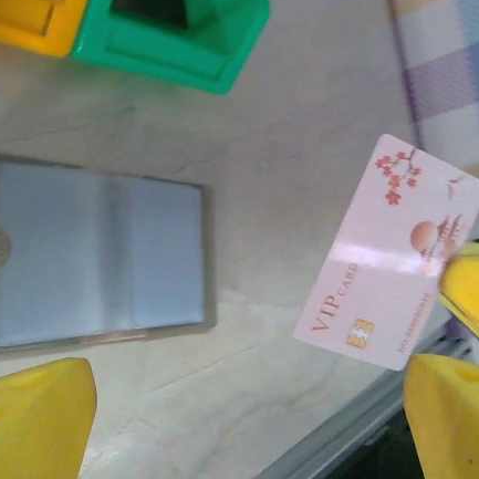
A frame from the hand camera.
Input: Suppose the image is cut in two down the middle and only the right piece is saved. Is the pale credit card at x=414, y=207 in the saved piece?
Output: Yes
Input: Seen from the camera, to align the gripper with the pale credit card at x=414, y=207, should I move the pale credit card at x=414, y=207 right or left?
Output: Left
